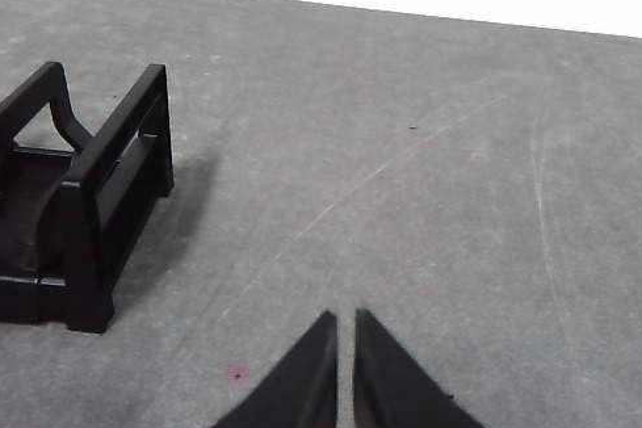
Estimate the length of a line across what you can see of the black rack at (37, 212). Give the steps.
True size ≈ 12.8 cm
Opposite edges: (30, 322), (47, 64)
Size in pixels = sqrt((47 - 30)^2 + (322 - 64)^2) = 259 px
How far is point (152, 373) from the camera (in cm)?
24.6
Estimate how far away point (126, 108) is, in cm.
27.3
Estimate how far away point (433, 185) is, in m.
0.390
